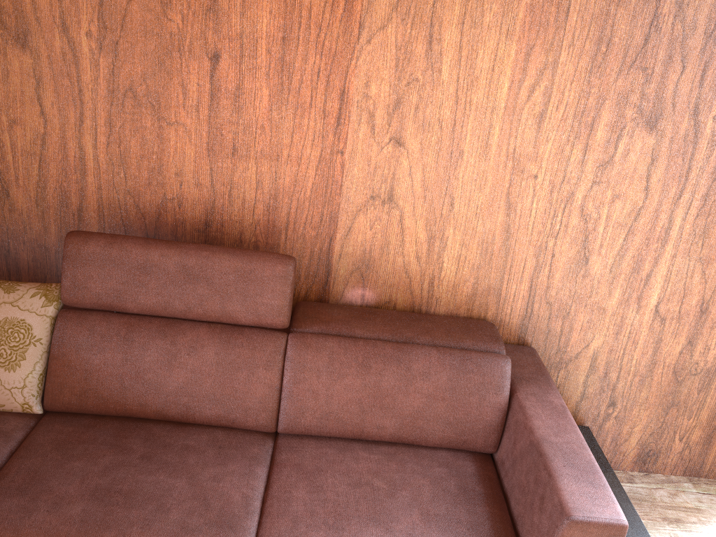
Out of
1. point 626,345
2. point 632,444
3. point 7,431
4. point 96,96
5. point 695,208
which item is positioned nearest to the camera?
point 7,431

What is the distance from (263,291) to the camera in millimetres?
1710

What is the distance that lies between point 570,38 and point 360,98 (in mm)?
596

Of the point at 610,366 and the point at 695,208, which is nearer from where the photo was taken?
the point at 695,208

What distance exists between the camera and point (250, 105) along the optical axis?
1751 millimetres

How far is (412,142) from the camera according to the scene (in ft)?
5.90

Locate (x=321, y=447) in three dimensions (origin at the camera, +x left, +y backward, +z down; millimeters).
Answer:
(126, -1672, 474)

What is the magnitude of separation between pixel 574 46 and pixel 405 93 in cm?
48

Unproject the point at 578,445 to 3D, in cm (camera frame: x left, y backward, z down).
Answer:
(-53, -156, 44)

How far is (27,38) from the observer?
5.50 feet

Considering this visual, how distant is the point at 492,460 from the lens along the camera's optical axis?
175 centimetres

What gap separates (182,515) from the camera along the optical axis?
1395 millimetres

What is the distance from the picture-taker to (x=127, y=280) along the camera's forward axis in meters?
1.69

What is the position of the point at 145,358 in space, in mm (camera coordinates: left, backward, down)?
(603, -1677, 233)

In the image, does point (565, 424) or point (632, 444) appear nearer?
point (565, 424)

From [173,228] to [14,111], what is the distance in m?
0.53

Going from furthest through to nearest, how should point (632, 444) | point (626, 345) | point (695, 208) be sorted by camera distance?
point (632, 444) → point (626, 345) → point (695, 208)

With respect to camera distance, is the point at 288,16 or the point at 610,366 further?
the point at 610,366

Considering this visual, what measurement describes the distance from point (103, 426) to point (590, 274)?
4.91 ft

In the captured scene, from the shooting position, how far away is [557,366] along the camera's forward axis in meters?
2.09

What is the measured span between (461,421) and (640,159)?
928 millimetres

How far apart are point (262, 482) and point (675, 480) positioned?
1562 mm

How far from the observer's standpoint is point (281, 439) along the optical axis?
1702 millimetres
